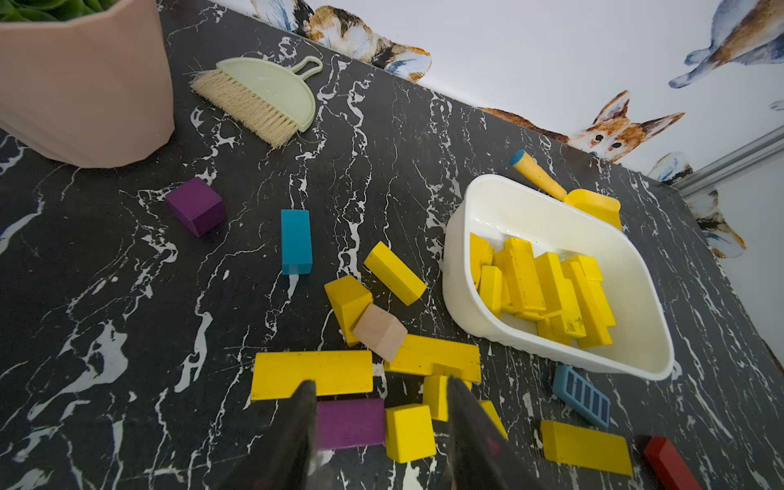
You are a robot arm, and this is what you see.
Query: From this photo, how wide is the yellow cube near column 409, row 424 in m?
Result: To fit around the yellow cube near column 409, row 424, the fingers should spread 0.035 metres.
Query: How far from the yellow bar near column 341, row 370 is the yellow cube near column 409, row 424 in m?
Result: Going straight from the yellow cube near column 409, row 424 to the yellow bar near column 341, row 370 covers 0.063 metres.
